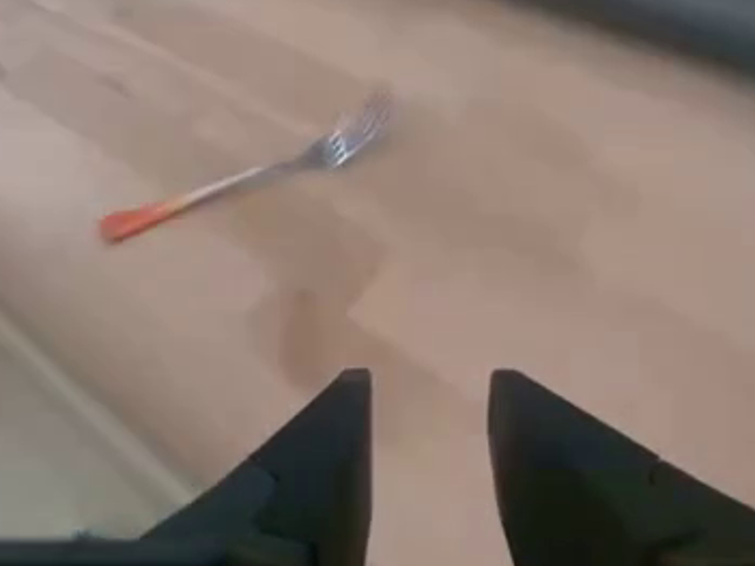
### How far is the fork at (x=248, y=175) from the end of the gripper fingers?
It measures 359 millimeters.

